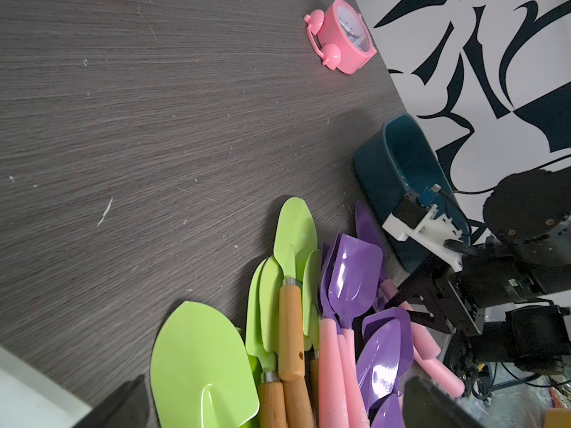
[request] Which should be considered closer to the gripper's fingertips, the pink handle at pixel <333, 416> or the dark teal storage box at pixel <389, 167>?
[reply] pink handle
[request] which way does the brown handle at pixel <292, 336> need to move to get to the dark teal storage box at pixel <389, 167>? left or right?
[reply] right
[request] Judging by depth from the camera, is the brown handle at pixel <292, 336> closer or farther than the dark teal storage box at pixel <389, 167>?
[reply] closer
[request] For reaching the brown handle at pixel <292, 336>, does the dark teal storage box at pixel <389, 167> go up or down in the picture?
[reply] down
